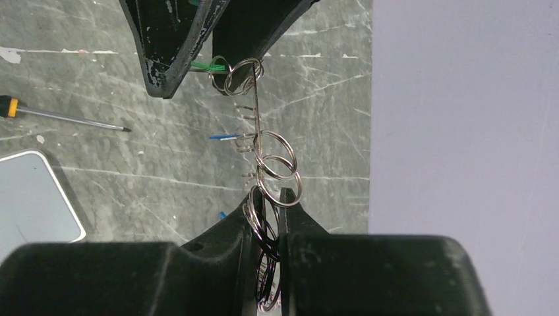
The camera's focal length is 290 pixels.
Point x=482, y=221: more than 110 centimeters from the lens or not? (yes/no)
No.
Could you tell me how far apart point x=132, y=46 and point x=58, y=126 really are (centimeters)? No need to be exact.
I get 12 centimeters.
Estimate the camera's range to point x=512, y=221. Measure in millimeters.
About 477 millimeters from the camera.
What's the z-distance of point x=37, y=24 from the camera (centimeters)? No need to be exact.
I'd estimate 27 centimeters.
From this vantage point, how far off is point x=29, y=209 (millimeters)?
Looks like 271 millimeters.
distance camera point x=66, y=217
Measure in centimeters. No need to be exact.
I'd estimate 29 centimeters.
